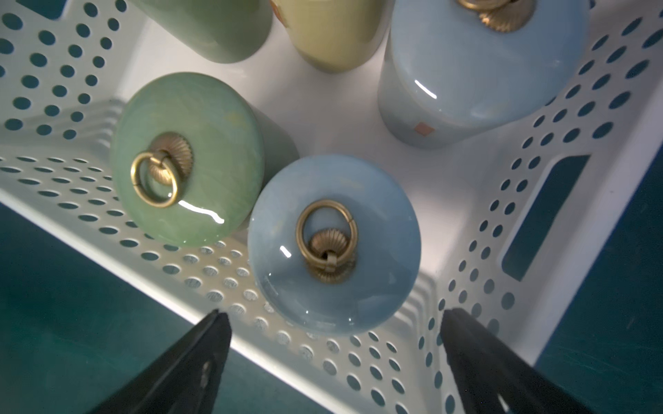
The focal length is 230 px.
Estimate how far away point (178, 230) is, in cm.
10.9
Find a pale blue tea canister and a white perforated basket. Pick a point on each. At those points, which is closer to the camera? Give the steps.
Pale blue tea canister: at (335, 239), depth: about 9.0 cm
White perforated basket: at (383, 370), depth: about 13.7 cm
Compare the depths: 9.0 < 13.7
Closer: pale blue tea canister
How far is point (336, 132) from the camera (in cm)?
18.8
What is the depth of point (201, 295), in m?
0.122
